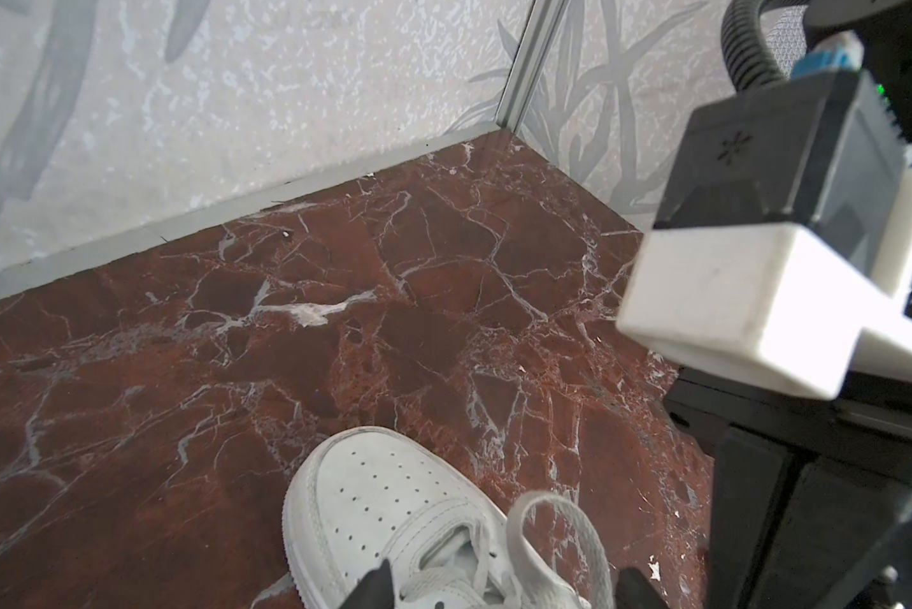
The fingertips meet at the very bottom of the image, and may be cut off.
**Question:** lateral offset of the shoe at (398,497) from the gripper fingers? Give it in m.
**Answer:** left 0.046 metres

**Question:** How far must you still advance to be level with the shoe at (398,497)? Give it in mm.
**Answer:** 85 millimetres

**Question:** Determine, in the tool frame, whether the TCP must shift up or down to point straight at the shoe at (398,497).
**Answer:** down

